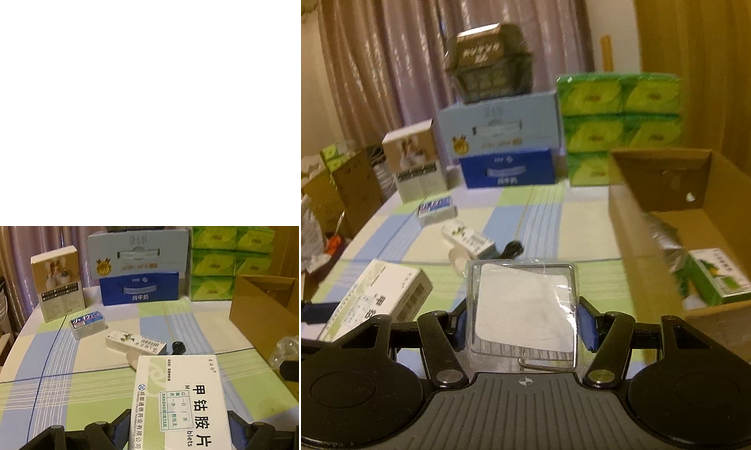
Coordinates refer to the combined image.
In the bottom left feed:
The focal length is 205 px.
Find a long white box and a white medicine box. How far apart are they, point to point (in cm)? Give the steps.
Long white box: at (135, 342), depth ≈ 40.1 cm
White medicine box: at (179, 406), depth ≈ 14.5 cm
Difference in the image plane ≈ 11.5 cm
Depth difference = 40.1 - 14.5 = 25.6 cm
Total distance = sqrt(difference in the image plane^2 + depth difference^2) = sqrt(11.5^2 + 25.6^2) = 28.1 cm
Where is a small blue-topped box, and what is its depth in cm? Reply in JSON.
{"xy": [88, 324], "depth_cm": 44.3}
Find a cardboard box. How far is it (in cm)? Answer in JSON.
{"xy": [292, 321], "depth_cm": 31.5}
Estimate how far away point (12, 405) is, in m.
0.29
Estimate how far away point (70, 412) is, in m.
0.30
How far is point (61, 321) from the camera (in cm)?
50.4
